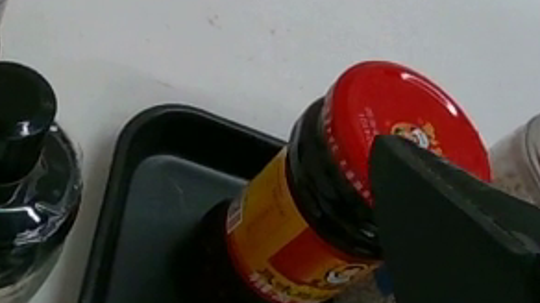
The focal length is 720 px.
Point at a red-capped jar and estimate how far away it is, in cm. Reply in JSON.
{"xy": [282, 246], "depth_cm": 27.4}
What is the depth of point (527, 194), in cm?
26.2
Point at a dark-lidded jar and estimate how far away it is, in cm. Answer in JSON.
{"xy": [23, 191], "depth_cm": 19.9}
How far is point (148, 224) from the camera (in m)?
0.343
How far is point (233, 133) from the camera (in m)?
0.369
